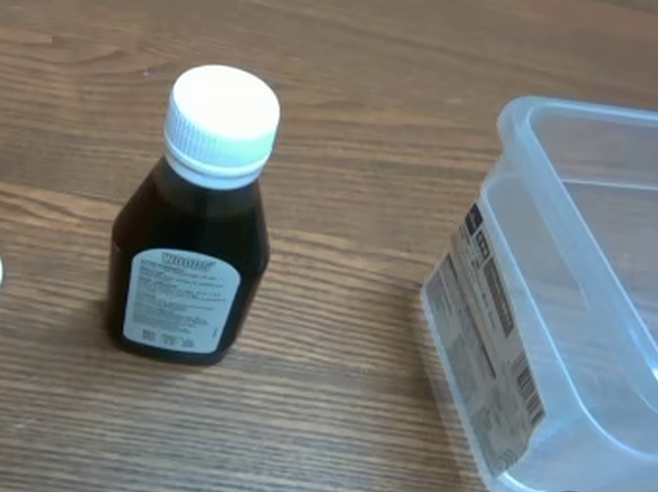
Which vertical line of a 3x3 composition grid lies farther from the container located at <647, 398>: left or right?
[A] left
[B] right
A

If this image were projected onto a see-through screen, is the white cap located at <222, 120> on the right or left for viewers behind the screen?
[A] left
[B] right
B

